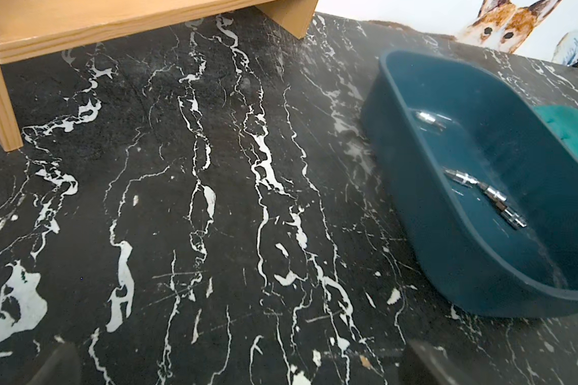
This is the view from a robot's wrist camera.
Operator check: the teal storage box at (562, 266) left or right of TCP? Right.
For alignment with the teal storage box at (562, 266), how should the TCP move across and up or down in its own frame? Right by 27.2 cm, down by 11.3 cm.
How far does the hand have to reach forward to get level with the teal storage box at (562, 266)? 15.9 cm.
